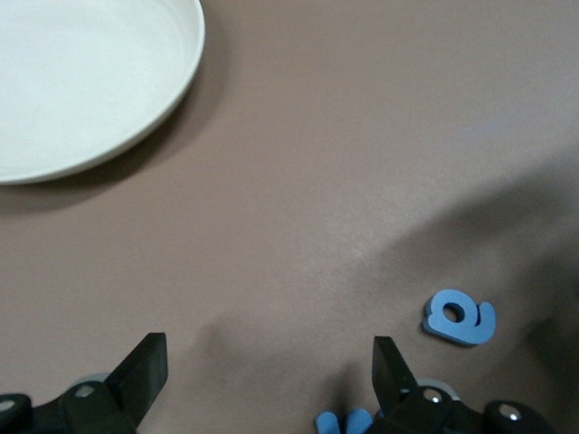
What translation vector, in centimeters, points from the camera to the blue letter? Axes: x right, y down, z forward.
[8.6, 4.9, 17.9]
